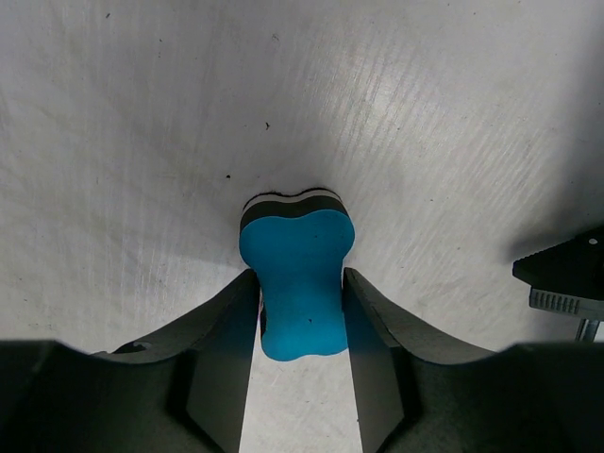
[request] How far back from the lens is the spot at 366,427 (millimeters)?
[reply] around 95 mm
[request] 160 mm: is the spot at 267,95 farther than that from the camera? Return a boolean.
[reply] false
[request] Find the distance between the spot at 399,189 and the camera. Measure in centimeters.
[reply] around 14.2 cm
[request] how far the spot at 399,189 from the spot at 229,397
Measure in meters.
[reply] around 0.094 m
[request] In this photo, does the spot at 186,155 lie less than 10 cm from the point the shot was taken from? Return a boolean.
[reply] false
